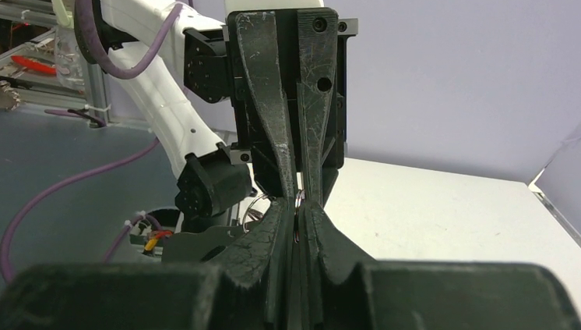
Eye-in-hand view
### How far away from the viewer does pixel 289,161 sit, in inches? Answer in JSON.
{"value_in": 6.3}

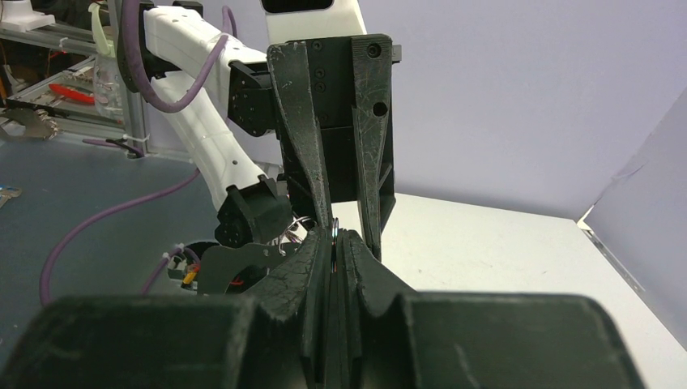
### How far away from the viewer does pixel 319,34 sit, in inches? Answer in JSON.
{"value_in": 8.0}

